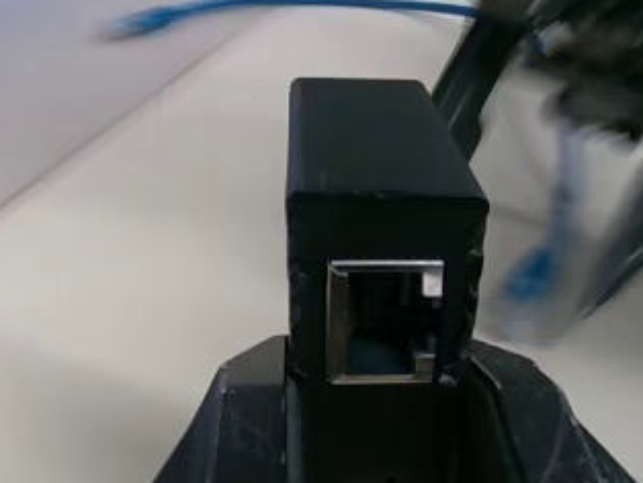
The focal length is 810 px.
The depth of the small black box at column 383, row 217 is 8.0 centimeters.
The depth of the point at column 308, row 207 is 8.0 centimeters.
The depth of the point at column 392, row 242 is 8.1 centimeters.
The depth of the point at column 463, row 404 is 8.4 centimeters.
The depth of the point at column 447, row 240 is 8.1 centimeters.
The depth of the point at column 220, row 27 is 42.3 centimeters.
